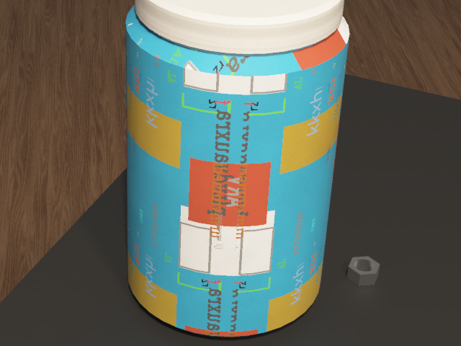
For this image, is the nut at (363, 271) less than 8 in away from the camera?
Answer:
no
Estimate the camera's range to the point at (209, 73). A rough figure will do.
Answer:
It's roughly 15 in from the lens.
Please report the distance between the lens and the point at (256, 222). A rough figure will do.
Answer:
About 16 in.
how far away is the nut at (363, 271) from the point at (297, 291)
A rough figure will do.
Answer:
I'd say 2 in.
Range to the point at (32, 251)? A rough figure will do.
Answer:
About 50 in.
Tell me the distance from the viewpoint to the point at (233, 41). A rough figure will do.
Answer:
Its depth is about 15 in.
